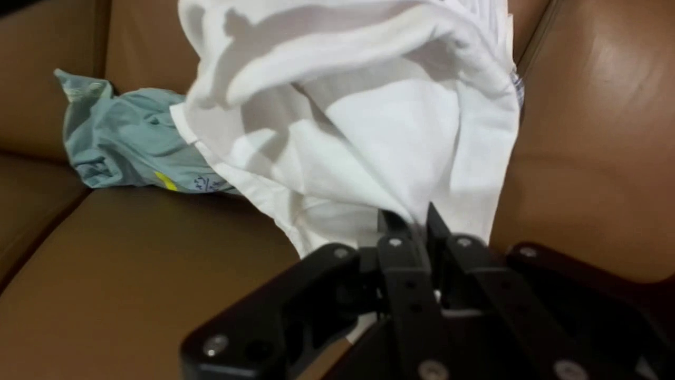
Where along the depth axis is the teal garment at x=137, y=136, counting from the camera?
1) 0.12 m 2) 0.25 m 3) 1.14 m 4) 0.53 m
4

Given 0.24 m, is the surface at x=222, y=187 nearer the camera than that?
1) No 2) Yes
1

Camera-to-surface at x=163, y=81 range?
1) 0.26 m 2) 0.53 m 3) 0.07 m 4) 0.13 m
2

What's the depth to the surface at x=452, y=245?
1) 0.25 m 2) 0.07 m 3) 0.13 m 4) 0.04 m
3

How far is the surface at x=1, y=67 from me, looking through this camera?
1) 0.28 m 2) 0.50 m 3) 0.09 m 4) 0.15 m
2

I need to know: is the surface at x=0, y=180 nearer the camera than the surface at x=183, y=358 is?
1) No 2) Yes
1

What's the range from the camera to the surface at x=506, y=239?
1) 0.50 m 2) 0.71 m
2

